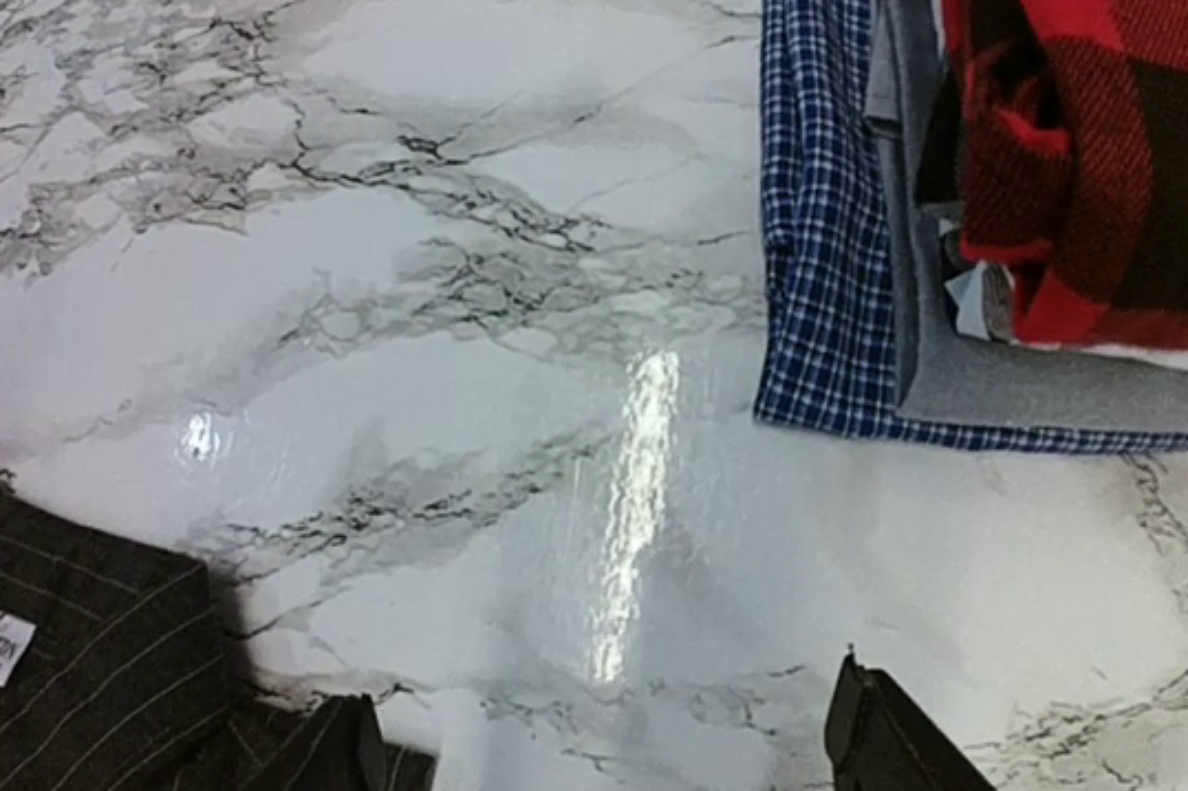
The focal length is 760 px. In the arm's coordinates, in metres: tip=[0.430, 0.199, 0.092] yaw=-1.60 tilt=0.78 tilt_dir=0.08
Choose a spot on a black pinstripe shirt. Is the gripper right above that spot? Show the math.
Black pinstripe shirt: pixel (115, 765)
Where the gripper would land: (621, 673)
Error right in the picture ≈ -0.120 m
Error up in the picture ≈ -0.031 m
Picture right, in the arm's axes = (cos(yaw), sin(yaw)) = (cos(-1.60), sin(-1.60)) = (-0.029, -1.000)
Picture up, in the arm's axes = (-sin(yaw), cos(yaw)) = (1.000, -0.029)
Move = error right * picture right + error up * picture up = -0.120 * (-0.029, -1.000) + (-0.031) * (1.000, -0.029) = (-0.028, 0.121) m
Target = tip + move = (0.430, 0.199) + (-0.028, 0.121) = (0.402, 0.320) m
Length of the move = sqrt((-0.028)^2 + 0.121^2) = 0.124 m
Lined up (within 0.02 m)? 0.124 >= 0.02, so no
